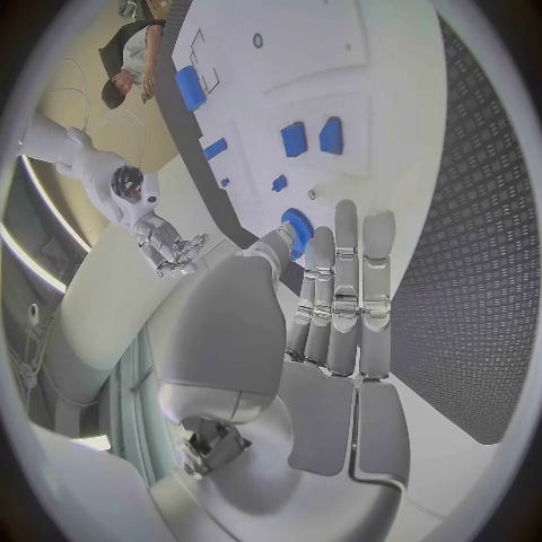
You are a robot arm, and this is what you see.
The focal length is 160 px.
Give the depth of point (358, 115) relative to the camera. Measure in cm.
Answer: 7.3 cm
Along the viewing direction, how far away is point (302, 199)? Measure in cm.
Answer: 17.5 cm
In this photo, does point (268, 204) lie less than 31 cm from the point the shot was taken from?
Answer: yes
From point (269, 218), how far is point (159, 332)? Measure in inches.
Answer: 67.1 in
